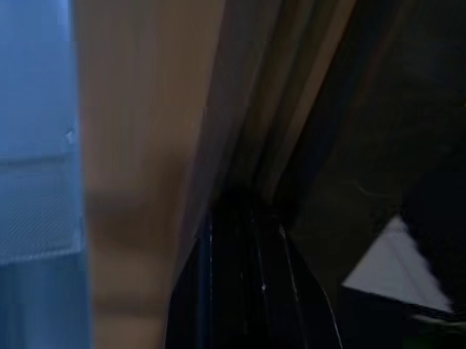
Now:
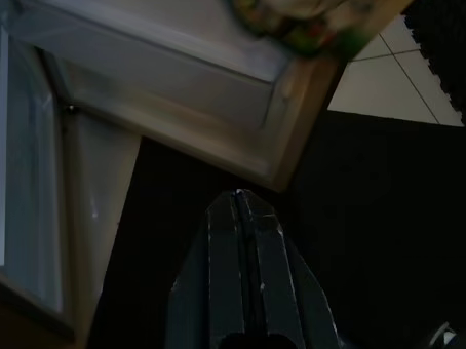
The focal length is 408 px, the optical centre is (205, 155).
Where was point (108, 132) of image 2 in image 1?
hidden
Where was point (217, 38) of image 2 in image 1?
hidden
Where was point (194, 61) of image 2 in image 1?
hidden
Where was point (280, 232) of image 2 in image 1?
on the gripper
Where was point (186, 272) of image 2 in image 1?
on the gripper
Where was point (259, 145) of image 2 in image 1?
hidden
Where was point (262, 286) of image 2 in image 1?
on the gripper
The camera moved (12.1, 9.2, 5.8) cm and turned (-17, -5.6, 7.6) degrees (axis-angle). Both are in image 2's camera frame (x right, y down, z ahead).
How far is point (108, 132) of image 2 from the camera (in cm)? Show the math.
Same point in image 1: hidden, so can't triangulate
Estimated depth ~ 89.4 cm
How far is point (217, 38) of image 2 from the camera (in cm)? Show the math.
Same point in image 1: hidden, so can't triangulate
Estimated depth ~ 53.4 cm
